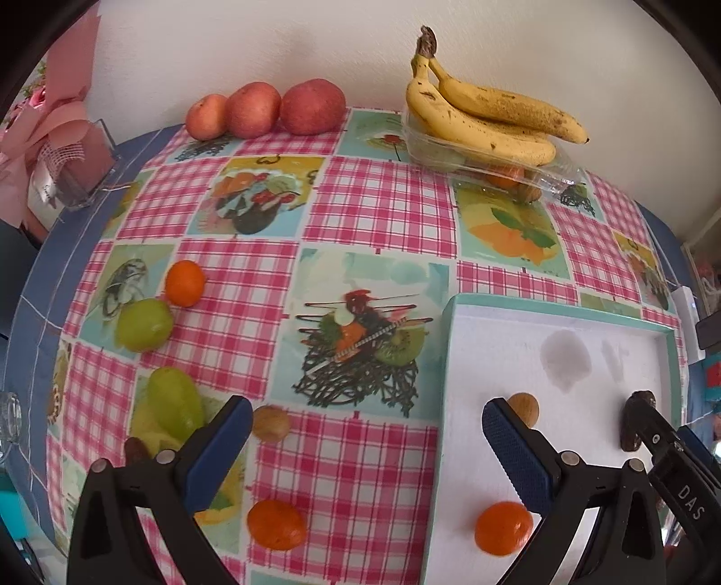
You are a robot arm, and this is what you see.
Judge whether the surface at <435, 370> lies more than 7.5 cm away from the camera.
yes
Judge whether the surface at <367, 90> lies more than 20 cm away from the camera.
yes
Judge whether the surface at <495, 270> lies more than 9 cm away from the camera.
yes
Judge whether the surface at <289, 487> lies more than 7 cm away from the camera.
yes
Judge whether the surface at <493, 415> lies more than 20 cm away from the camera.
no
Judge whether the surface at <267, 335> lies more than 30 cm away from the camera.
no
